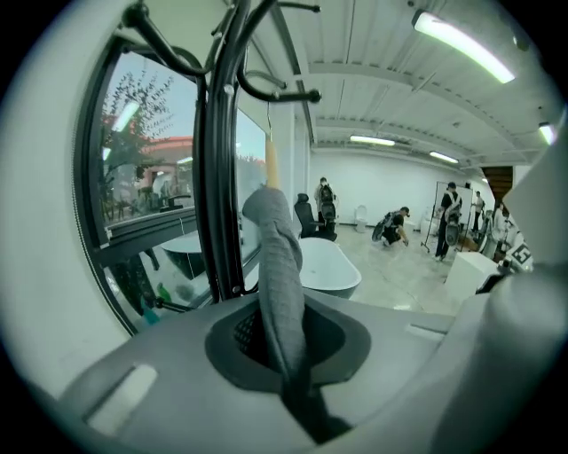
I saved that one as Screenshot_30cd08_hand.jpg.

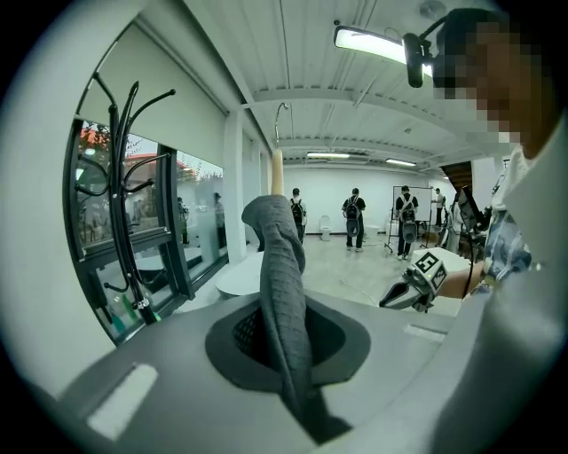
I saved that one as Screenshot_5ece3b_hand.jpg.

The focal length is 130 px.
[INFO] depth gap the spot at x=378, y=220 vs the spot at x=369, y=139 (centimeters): 167
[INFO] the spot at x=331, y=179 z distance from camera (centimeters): 433
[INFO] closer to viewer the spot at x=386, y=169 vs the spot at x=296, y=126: spot at x=296, y=126
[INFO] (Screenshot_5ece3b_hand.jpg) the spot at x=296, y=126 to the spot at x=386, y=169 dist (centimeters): 373
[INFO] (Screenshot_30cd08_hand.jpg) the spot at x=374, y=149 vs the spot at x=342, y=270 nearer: spot at x=342, y=270
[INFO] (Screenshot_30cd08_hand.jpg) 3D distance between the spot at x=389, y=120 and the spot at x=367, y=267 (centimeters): 314
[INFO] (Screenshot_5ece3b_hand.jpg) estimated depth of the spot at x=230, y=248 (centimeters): 170
